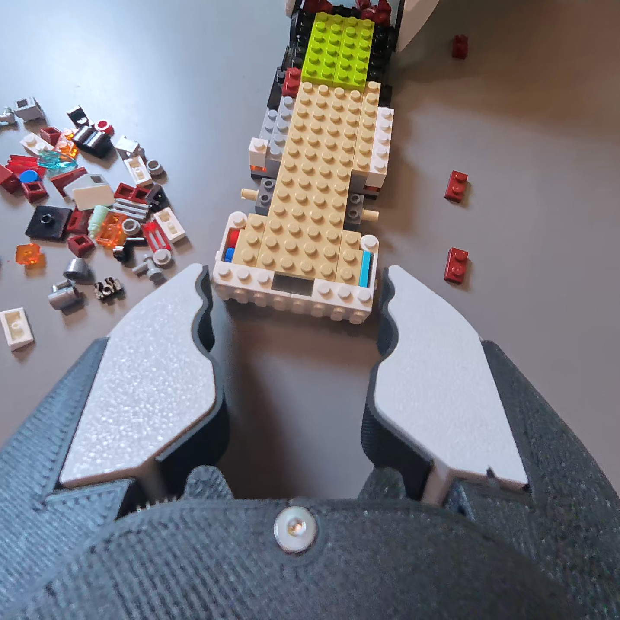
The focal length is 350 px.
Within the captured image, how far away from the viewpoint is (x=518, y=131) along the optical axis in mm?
196

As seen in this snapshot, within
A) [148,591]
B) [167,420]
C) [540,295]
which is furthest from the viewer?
[540,295]

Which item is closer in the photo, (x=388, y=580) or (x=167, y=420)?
(x=388, y=580)

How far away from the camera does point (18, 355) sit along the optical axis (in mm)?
140

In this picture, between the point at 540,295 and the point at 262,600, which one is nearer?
the point at 262,600

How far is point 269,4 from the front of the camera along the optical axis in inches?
8.38

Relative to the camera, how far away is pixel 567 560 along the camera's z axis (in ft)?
0.178

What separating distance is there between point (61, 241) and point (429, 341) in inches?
6.45

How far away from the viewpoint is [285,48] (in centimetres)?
20.2

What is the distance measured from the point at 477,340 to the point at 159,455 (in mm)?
79

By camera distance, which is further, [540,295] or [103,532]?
[540,295]

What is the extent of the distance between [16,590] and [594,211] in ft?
0.810

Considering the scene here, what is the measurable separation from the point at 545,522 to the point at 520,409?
0.023 m

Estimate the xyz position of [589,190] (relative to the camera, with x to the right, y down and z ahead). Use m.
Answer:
(0.148, -0.065, 0.187)

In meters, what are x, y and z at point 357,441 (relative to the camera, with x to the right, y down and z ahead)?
(0.019, 0.051, 0.142)

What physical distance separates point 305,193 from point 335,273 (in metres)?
0.039

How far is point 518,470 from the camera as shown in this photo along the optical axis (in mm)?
65

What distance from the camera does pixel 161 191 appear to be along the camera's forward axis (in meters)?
0.160

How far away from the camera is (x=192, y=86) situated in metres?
0.189

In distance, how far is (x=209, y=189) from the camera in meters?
0.170

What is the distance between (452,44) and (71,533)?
0.941 ft

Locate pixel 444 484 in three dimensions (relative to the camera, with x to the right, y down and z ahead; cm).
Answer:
(2.4, 3.0, 6.5)

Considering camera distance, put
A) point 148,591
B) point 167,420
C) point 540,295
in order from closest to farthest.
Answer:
point 148,591 < point 167,420 < point 540,295
